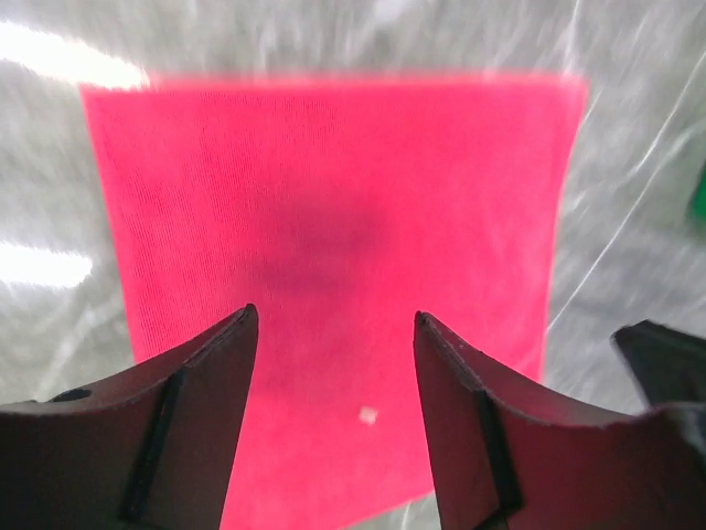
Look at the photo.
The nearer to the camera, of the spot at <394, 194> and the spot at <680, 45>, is the spot at <394, 194>.
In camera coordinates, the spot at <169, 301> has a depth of 0.225 m.
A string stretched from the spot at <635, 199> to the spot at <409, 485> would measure 0.296 m.
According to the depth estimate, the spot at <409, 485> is 0.336 m from the camera.
